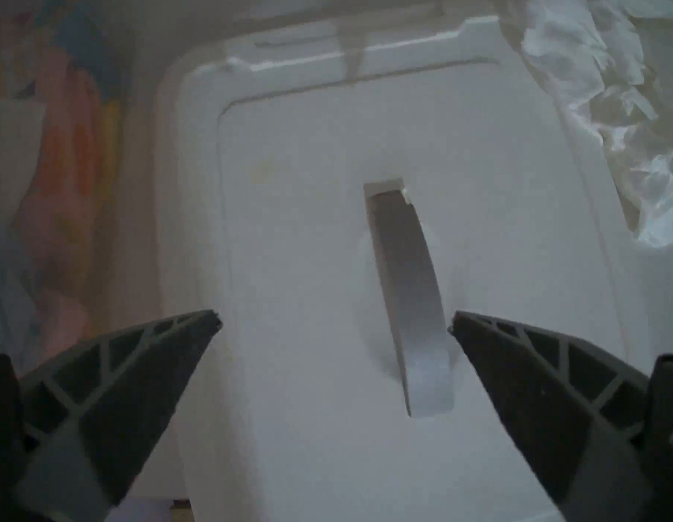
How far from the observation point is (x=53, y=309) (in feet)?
0.62

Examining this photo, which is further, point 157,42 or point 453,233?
point 157,42

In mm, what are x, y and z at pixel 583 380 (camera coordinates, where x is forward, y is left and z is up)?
(73, -53, -26)

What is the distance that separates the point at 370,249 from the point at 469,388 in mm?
100

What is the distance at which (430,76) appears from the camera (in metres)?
0.23

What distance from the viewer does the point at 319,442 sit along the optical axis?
0.21 meters

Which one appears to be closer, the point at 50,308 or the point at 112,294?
the point at 50,308

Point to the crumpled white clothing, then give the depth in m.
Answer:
[631, 118], 0.200 m

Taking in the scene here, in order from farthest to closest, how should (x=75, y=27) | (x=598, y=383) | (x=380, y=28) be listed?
(x=380, y=28), (x=75, y=27), (x=598, y=383)

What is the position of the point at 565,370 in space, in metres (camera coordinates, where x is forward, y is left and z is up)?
(0.073, -0.048, -0.024)

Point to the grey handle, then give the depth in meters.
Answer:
[409,289], 0.191 meters

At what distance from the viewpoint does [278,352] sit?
21.8 cm

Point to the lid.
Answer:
(307, 160)

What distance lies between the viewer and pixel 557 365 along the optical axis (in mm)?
75

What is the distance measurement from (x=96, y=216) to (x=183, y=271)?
0.07m

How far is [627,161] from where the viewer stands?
0.20 meters

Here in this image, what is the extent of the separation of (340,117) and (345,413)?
183 mm

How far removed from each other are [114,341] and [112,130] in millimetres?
210

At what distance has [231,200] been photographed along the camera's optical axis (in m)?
0.23

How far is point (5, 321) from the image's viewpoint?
0.501 feet
